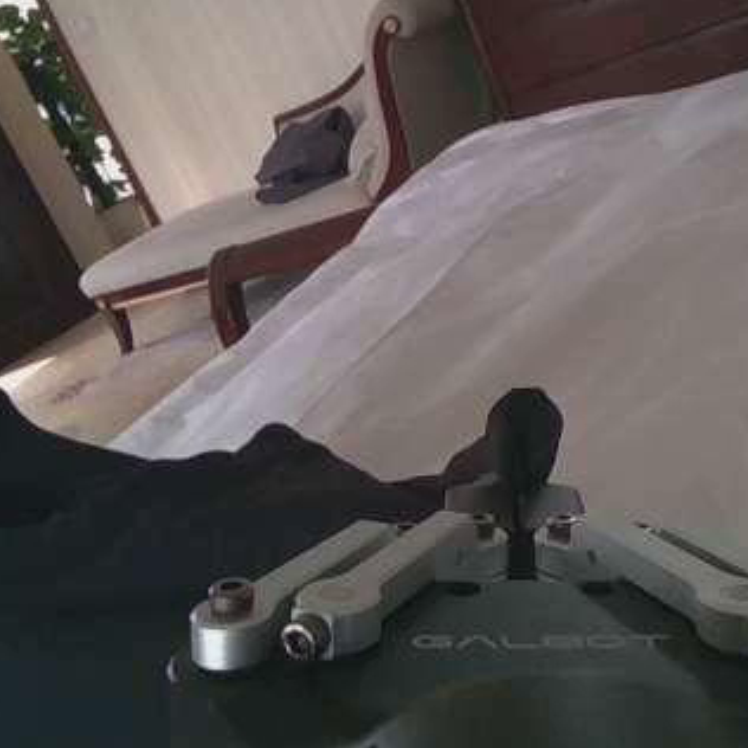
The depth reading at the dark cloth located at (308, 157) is 3.26 meters.
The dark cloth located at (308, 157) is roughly 0.39 meters across.
